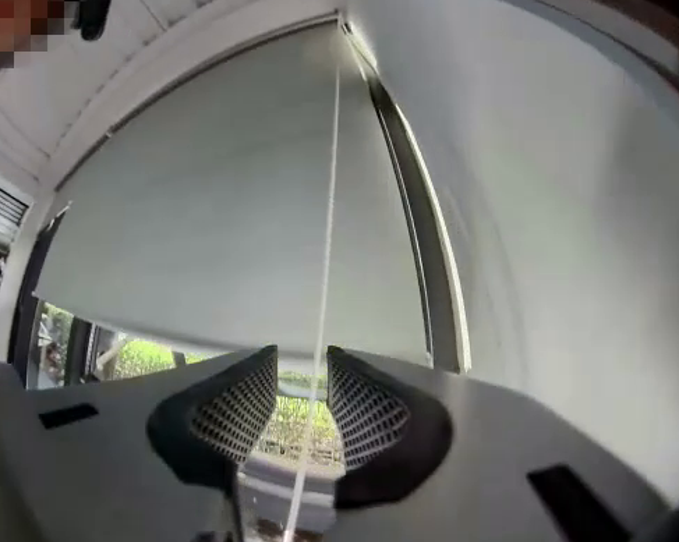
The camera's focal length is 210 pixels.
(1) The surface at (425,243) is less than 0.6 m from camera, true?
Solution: Yes
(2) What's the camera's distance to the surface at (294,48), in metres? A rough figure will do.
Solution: About 0.57 m
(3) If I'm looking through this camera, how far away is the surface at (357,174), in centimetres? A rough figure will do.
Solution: About 34 cm
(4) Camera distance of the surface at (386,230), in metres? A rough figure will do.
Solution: About 0.31 m
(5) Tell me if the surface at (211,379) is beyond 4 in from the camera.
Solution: No
